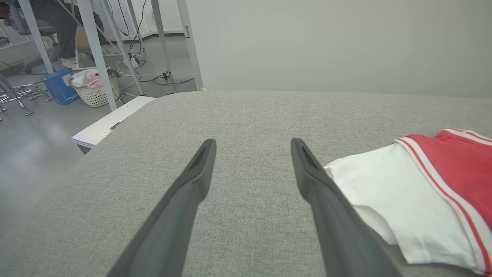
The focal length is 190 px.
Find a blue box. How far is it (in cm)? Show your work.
Pixel: (55, 80)
Edge pixels: (55, 72), (67, 104)
Size in pixels = sqrt((67 - 55)^2 + (104 - 72)^2) = 34 px
Actual size: about 21.5 cm
Depth = focal length * actual size / size in pixels = 190 * 21.5 / 34 = 120.1 cm
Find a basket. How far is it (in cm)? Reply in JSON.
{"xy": [93, 95], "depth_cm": 112.5}
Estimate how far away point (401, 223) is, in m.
0.155
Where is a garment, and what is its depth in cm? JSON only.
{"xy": [48, 10], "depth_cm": 152.1}
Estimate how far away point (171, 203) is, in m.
0.066
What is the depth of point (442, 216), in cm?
16.0
